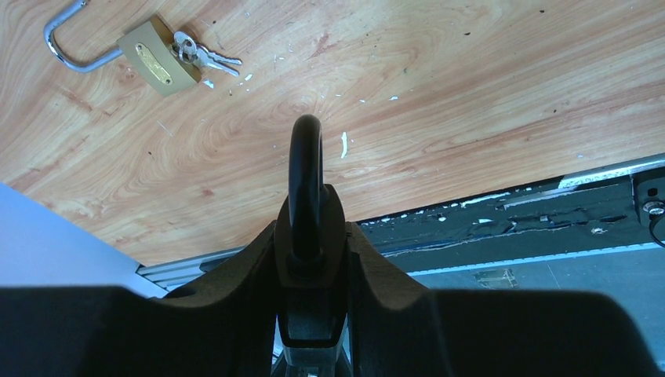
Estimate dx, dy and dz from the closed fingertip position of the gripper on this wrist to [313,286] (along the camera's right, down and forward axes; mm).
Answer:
(1, 11, -47)

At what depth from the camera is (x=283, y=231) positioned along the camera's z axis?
0.119 m

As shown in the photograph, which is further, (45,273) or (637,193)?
(45,273)

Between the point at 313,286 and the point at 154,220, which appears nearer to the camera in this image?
the point at 313,286

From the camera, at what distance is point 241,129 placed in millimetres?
339

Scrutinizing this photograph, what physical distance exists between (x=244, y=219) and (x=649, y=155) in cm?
43.0

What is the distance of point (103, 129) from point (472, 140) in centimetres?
39.6

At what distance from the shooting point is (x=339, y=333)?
11.7 centimetres

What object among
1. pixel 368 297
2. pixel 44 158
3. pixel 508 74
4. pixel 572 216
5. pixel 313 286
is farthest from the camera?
pixel 44 158

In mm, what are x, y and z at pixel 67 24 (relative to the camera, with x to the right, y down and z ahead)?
(-227, -140, 289)

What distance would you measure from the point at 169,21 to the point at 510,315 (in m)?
0.311

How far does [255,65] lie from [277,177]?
137mm

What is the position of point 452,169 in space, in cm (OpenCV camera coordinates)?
(11.8, -1.6, 32.1)

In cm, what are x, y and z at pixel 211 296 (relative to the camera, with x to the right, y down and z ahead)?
(-2.4, 2.3, 6.9)

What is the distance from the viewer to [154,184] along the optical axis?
0.449 metres

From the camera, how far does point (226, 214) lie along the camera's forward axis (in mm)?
466

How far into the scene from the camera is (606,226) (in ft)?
1.082

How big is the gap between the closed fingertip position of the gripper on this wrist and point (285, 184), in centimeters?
24.7

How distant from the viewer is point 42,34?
11.90 inches

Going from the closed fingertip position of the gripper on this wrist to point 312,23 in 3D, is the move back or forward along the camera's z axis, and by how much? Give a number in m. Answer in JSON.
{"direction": "forward", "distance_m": 0.096}

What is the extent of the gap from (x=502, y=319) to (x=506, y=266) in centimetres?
44.4

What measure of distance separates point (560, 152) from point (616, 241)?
5.65 inches

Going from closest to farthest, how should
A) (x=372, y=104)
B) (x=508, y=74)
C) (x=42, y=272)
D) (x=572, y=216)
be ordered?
1. (x=508, y=74)
2. (x=372, y=104)
3. (x=572, y=216)
4. (x=42, y=272)

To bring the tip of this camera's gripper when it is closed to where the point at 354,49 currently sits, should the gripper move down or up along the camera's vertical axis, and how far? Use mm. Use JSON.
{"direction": "up", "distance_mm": 123}

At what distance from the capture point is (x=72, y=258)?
24.38 inches

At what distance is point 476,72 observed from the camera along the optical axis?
9.72 inches

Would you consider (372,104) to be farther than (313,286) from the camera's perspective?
Yes
